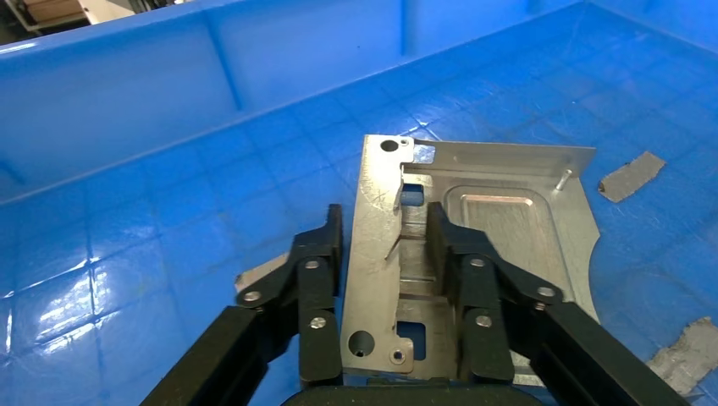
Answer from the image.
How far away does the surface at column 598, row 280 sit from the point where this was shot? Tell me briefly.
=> It's about 0.208 metres away.
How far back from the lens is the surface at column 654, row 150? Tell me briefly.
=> It's about 0.276 metres away.
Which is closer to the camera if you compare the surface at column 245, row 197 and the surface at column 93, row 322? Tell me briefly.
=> The nearer one is the surface at column 93, row 322.
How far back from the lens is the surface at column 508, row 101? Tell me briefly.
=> The camera is 0.326 metres from the surface at column 508, row 101.
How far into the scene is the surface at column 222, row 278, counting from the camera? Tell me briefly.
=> About 0.219 metres from the camera.
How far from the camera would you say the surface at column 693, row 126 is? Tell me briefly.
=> Close to 0.292 metres.
